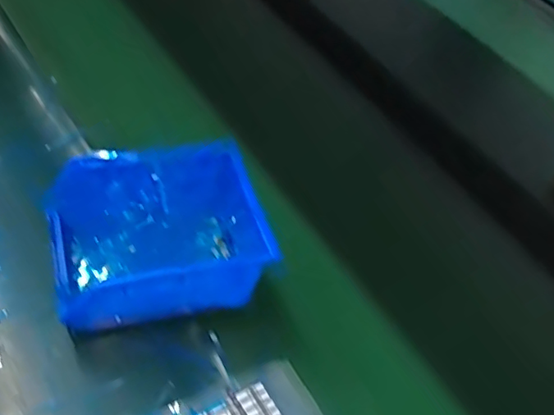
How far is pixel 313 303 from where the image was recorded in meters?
0.577

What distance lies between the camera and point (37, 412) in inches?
12.99

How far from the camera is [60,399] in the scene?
0.336 metres

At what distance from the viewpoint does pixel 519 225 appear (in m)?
0.548

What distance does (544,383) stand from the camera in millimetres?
531

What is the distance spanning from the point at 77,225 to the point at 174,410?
0.150 metres

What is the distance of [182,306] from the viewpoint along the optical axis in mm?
379

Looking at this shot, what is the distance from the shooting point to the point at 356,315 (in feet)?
1.897

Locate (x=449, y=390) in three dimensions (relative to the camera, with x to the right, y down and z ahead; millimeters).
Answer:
(154, 171, 555)

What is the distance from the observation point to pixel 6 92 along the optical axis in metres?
0.744

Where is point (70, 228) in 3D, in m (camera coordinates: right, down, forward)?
(-0.150, 0.015, 0.399)

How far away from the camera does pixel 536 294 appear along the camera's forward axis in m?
0.542

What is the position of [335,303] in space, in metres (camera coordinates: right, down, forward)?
(0.053, 0.095, 0.578)
